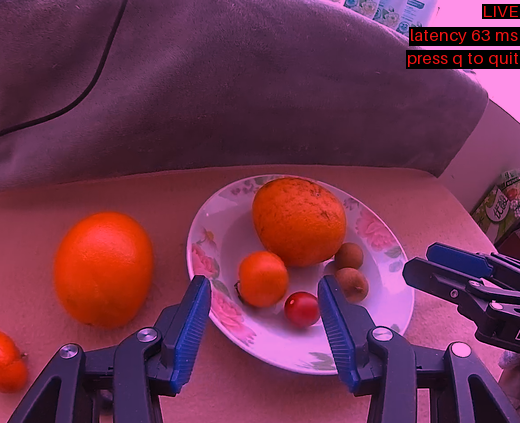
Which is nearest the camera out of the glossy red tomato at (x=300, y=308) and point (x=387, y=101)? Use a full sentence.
For the glossy red tomato at (x=300, y=308) versus point (x=387, y=101), closer to the camera is the glossy red tomato at (x=300, y=308).
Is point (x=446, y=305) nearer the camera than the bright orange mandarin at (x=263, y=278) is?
nope
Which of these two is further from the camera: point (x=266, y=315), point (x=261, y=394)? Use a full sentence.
Ranking point (x=266, y=315) and point (x=261, y=394) by depth, the farther comes out as point (x=266, y=315).
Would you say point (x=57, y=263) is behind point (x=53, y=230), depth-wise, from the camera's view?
nope
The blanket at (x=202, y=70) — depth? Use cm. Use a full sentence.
The image puts the blanket at (x=202, y=70) at a depth of 17.8 cm.
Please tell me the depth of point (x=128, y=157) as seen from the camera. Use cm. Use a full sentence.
The estimated depth of point (x=128, y=157) from the camera is 21.0 cm.
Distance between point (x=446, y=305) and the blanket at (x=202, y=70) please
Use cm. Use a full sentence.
The direct distance between point (x=446, y=305) and the blanket at (x=202, y=70) works out to 30.5 cm.
